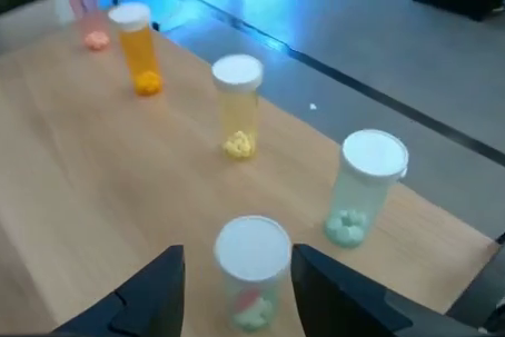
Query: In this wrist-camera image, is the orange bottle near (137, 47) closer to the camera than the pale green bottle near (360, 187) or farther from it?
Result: Farther.
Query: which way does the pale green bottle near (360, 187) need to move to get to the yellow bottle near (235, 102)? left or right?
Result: Left.
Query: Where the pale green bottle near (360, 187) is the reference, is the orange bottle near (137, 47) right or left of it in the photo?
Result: Left.
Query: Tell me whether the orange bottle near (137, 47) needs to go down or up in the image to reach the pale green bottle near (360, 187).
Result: Down.
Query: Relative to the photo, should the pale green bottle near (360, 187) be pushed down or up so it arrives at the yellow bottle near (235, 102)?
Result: Up.
